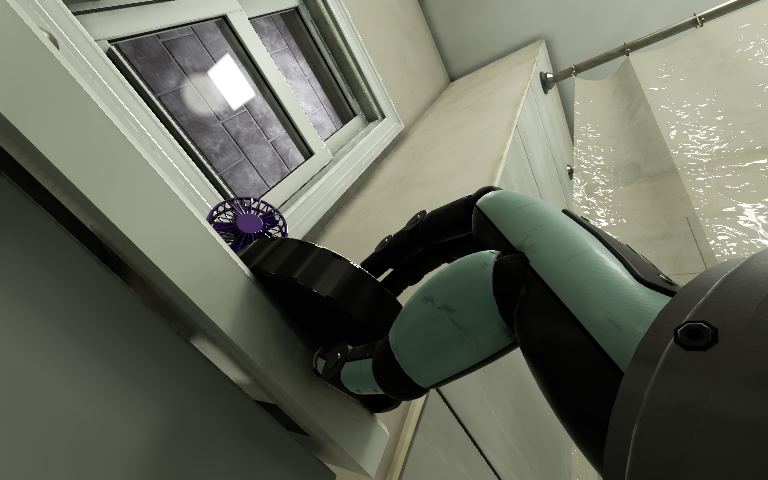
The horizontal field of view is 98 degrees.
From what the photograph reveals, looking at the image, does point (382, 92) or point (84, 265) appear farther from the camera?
point (382, 92)

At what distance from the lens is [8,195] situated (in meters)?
0.095

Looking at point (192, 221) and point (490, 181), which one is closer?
point (192, 221)

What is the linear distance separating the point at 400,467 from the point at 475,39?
64.61 inches

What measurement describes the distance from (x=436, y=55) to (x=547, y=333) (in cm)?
170.6

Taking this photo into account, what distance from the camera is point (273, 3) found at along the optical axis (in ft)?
2.814

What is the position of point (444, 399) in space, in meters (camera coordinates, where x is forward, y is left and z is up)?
(0.310, -0.055, -0.146)

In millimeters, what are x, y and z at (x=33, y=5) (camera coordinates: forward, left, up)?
(441, 457, 306)

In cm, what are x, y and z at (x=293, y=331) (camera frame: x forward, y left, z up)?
(14.6, 3.9, -4.0)

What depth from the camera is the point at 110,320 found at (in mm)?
108

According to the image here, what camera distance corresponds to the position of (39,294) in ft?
0.316

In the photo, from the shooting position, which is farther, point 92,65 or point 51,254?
point 92,65

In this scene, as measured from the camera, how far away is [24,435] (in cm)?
9.0

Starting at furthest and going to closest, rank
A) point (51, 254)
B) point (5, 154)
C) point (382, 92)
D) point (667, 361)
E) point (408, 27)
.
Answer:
point (408, 27), point (382, 92), point (5, 154), point (51, 254), point (667, 361)

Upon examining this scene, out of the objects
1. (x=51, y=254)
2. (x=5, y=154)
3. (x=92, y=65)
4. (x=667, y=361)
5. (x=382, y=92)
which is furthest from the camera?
(x=382, y=92)

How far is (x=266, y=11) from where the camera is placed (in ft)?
2.740

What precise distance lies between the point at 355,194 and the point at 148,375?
79.9cm

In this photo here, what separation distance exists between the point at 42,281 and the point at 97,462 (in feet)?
0.183

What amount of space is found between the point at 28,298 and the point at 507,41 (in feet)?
5.558

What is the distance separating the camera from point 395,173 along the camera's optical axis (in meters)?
0.869

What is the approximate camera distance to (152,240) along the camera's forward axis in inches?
4.31

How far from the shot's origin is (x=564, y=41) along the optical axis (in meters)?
1.347

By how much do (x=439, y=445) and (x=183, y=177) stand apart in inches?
21.19
